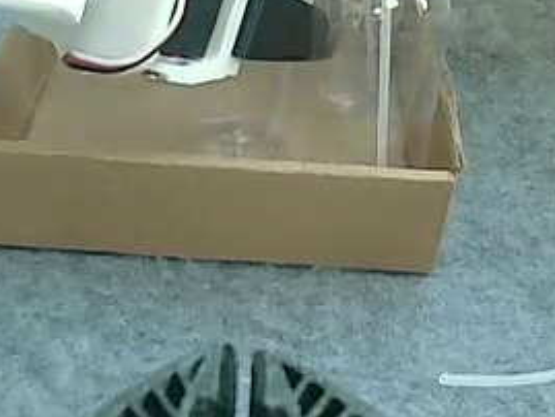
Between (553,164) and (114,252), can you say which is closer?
(114,252)

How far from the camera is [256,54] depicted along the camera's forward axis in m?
0.282

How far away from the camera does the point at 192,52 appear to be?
10.31 inches

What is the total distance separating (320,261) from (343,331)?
2.7cm

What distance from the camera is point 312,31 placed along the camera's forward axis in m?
0.287

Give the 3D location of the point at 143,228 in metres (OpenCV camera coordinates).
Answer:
(-0.042, 0.006, 0.293)

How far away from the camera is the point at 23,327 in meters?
0.277

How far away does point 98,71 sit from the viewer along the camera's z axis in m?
0.243

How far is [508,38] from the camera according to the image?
437mm

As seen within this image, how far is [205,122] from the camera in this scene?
36.3 cm

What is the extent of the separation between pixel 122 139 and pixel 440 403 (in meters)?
0.158

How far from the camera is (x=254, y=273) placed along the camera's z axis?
30.1 centimetres

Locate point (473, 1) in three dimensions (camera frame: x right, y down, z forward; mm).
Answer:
(99, -105, 467)

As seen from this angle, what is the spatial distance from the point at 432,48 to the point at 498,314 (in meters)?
0.087

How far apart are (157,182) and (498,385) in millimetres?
117

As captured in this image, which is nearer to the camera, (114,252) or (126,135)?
(114,252)

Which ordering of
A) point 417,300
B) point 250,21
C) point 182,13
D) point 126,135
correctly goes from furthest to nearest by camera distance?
point 126,135, point 417,300, point 250,21, point 182,13

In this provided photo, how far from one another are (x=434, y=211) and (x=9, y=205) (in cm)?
13.1

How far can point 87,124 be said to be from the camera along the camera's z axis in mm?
356

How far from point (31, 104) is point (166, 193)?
100 millimetres

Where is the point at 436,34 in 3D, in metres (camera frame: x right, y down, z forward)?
(0.047, -0.052, 0.273)

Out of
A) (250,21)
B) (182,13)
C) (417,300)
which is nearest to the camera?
(182,13)
